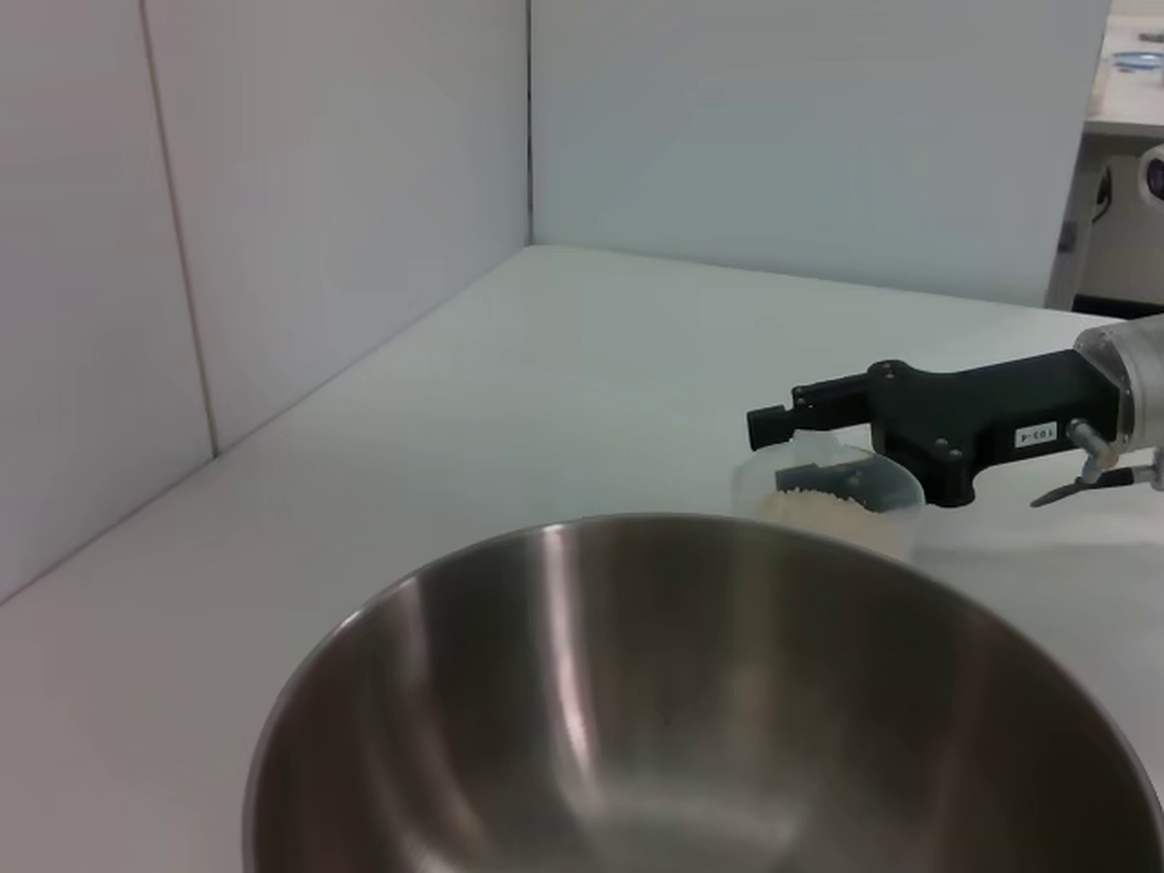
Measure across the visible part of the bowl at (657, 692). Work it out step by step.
Actual span ≈ 21.7 cm
Opposite edges: (280, 694), (1086, 694)
Span in pixels = 1086 − 280 = 806 px
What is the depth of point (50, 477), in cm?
49.2
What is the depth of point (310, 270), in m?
0.633
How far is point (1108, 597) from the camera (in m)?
0.485
